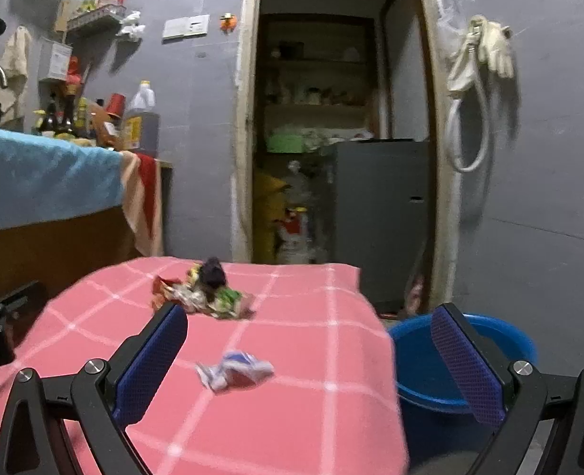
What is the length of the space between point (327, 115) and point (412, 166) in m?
1.056

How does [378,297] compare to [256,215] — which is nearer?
[378,297]

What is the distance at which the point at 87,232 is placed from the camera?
465 mm

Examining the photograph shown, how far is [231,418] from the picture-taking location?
0.196 m

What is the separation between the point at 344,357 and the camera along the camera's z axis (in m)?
0.278

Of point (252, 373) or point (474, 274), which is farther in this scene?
point (474, 274)

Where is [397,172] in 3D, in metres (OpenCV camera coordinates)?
(0.481, -0.296, 1.257)

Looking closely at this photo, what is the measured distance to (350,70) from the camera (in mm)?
1996

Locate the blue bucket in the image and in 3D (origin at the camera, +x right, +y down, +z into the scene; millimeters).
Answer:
(512,348), at (370, 198, 364)

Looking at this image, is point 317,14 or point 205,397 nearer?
point 205,397

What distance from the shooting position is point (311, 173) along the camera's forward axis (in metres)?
1.820

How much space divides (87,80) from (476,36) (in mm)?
1413

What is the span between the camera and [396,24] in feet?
4.961

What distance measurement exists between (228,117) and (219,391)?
82.8 cm

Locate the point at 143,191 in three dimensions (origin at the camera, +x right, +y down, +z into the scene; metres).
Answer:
(-0.377, -0.111, 0.666)

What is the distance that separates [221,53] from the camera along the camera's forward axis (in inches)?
32.18

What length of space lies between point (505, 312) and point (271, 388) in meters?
0.852

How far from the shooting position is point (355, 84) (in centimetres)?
201.4

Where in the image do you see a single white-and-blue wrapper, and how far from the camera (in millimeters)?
(234, 370), 235 millimeters
